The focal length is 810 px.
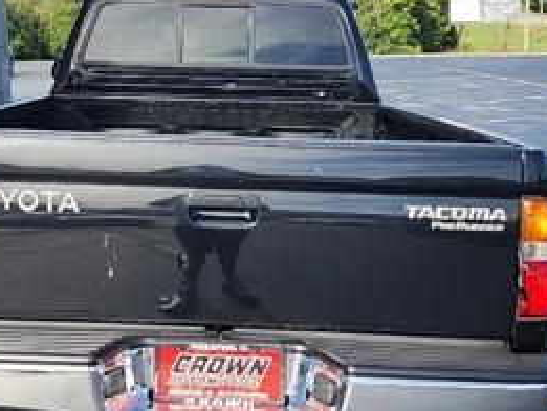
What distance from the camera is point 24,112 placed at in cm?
365

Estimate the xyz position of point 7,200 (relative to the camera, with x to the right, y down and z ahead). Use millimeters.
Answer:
(-818, -15, 2416)

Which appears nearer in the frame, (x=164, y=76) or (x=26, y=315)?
(x=26, y=315)

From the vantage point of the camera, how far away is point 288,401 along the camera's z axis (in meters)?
2.55

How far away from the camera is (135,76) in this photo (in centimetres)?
449

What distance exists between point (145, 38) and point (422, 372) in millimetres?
2758

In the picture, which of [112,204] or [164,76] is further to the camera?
[164,76]

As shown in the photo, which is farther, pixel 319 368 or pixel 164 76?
pixel 164 76

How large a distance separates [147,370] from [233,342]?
282mm

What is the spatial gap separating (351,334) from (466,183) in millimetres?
584

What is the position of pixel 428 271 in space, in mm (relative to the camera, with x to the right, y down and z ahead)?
(459, 192, 2551)

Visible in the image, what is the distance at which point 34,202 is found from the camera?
2423 millimetres

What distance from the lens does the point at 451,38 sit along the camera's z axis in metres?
71.0

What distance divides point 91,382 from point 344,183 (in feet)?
3.18

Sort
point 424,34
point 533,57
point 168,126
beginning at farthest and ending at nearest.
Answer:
1. point 424,34
2. point 533,57
3. point 168,126

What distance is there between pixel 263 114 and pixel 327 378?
80.1 inches

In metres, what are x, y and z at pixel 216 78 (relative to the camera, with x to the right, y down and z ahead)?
(-0.32, -0.72, 4.54)

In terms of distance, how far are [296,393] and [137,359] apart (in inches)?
19.5

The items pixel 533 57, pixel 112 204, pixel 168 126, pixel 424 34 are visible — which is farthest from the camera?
pixel 424 34

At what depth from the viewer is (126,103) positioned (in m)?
4.30

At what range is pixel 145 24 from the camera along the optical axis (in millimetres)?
4568

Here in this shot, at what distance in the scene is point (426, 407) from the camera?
8.27 feet

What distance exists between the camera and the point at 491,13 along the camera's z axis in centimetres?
6560
